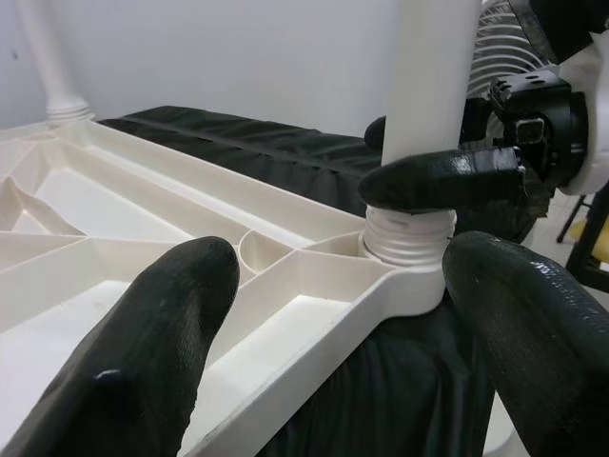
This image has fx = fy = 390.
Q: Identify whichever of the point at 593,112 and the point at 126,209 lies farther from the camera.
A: the point at 126,209
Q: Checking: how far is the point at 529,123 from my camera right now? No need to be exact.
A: 17 centimeters
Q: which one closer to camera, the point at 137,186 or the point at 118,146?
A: the point at 137,186
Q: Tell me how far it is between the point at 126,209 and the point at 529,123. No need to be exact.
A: 28 centimeters
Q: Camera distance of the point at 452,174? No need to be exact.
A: 17 centimeters
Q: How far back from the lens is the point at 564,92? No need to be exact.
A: 17 centimeters
